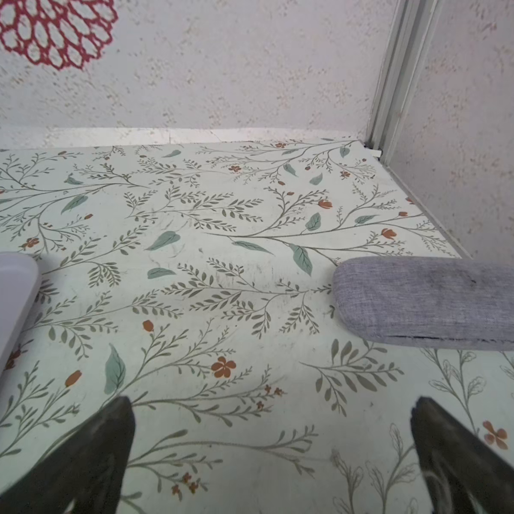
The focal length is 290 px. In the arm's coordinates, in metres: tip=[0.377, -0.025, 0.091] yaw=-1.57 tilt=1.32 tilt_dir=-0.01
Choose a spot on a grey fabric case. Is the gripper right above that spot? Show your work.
Grey fabric case: at (436, 302)
Going straight down, the gripper lands at: (271, 485)
Error right in the picture: about 0.105 m
Error up in the picture: about 0.083 m
Picture right, in the arm's axes = (cos(yaw), sin(yaw)) = (cos(-1.57), sin(-1.57)) = (0.001, -1.000)
Picture up, in the arm's axes = (-sin(yaw), cos(yaw)) = (1.000, 0.001)
Move = error right * picture right + error up * picture up = 0.105 * (0.001, -1.000) + 0.083 * (1.000, 0.001) = (0.083, -0.105) m
New position = tip + move = (0.377, -0.025) + (0.083, -0.105) = (0.460, -0.130) m
Distance to move = sqrt(0.083^2 + (-0.105)^2) = 0.134 m
Lined up (within 0.02 m)? 0.134 >= 0.02, so no
